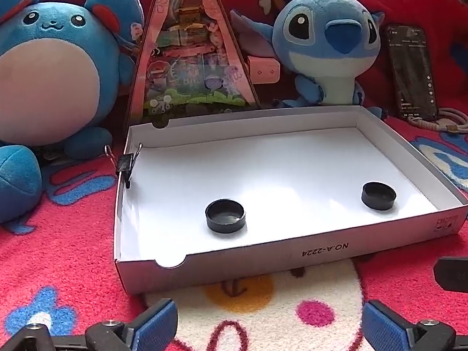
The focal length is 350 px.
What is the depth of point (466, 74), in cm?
53.9
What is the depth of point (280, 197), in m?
0.33
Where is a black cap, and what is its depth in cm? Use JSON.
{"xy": [226, 214], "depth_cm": 29.6}
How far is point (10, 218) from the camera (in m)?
0.28
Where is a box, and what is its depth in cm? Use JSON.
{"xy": [298, 168], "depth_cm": 37.3}
